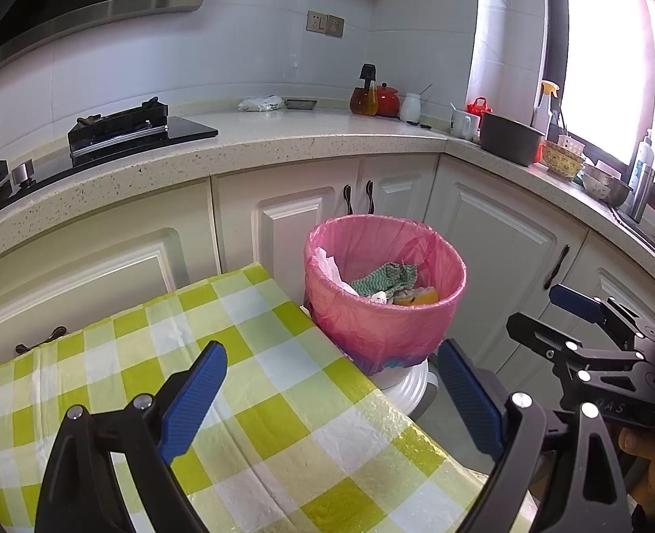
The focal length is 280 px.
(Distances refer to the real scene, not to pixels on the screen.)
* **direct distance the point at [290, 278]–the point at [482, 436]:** 513 mm
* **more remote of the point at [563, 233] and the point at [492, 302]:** The point at [492, 302]
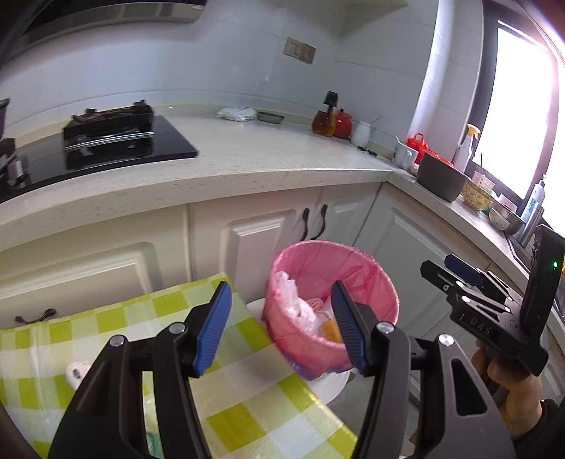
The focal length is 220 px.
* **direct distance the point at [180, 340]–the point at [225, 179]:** 243 mm
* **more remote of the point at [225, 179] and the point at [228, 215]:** The point at [228, 215]
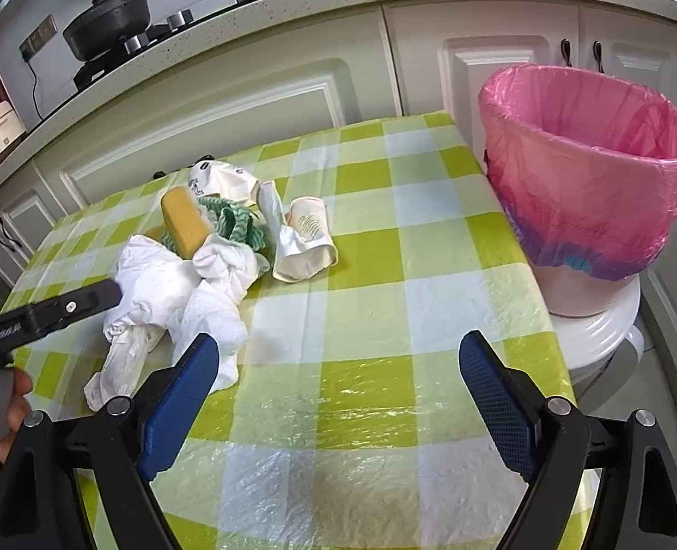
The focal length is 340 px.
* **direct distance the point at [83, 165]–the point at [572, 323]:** 831 mm
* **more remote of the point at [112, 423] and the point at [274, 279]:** The point at [274, 279]
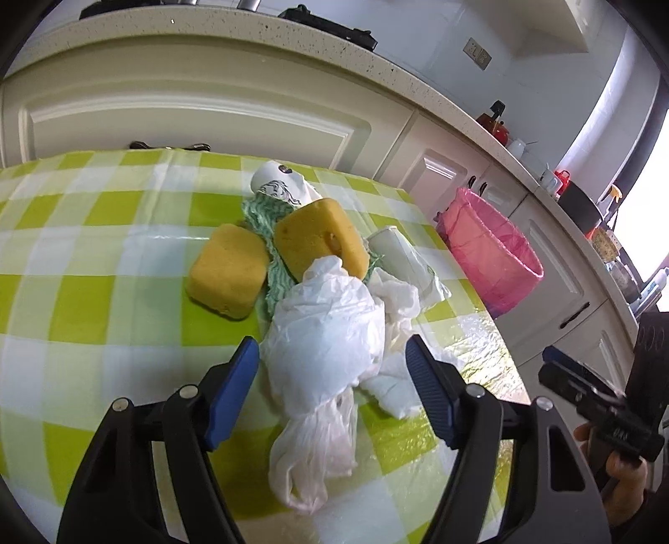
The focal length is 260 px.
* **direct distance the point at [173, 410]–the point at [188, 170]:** 286 mm
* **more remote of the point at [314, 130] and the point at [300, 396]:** The point at [314, 130]
